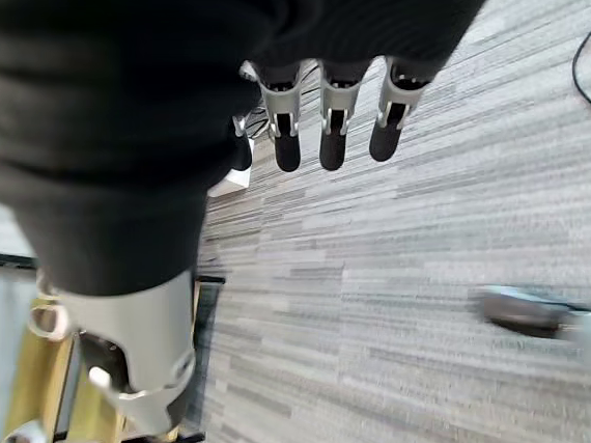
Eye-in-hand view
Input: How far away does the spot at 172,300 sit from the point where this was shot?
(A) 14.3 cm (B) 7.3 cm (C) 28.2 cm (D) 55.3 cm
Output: B
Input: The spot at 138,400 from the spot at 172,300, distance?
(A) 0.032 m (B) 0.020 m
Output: A
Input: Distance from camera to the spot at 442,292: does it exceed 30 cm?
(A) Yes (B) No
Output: A
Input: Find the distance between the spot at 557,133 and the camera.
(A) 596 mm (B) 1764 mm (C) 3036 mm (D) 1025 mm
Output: A
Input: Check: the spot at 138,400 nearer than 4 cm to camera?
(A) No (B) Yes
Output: A
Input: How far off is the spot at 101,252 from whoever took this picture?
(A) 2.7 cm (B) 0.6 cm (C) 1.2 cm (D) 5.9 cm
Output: D
